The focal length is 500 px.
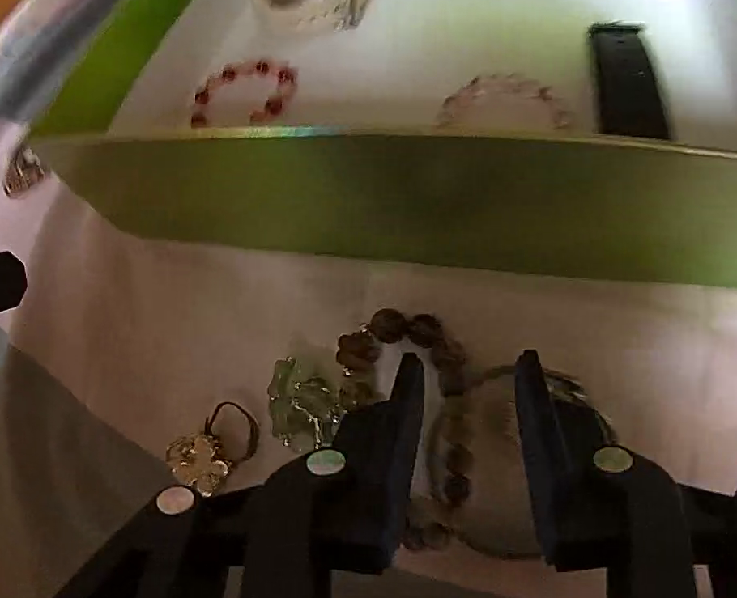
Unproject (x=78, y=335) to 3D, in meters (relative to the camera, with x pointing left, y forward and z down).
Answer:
(0.138, 0.207, 0.021)

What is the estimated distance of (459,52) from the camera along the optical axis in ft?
0.674

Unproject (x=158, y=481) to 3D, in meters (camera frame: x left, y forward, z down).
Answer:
(0.083, 0.171, 0.070)

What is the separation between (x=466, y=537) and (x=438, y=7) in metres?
0.236

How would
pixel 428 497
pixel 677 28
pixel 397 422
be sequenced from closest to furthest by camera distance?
1. pixel 397 422
2. pixel 428 497
3. pixel 677 28

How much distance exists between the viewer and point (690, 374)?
5.23 inches

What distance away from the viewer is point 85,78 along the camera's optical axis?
0.575 ft

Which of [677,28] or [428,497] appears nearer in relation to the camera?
[428,497]

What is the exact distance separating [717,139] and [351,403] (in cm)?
17.2

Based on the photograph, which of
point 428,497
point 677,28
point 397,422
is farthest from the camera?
point 677,28

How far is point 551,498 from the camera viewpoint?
71 mm

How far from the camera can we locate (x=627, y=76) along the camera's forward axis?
134 millimetres

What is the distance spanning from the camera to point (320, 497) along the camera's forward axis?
72 millimetres

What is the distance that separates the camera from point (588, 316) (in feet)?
0.490

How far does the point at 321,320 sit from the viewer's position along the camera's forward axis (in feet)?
0.576

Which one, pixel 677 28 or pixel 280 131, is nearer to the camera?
pixel 280 131

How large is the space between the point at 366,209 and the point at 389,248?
0.026 meters

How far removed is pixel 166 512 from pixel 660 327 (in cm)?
14.7

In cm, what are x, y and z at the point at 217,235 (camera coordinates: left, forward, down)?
(6.1, 19.1, -2.3)

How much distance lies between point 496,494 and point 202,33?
0.848ft

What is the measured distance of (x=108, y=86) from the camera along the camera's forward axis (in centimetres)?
18.9

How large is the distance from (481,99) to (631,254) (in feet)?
0.321

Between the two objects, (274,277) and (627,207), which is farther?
(274,277)
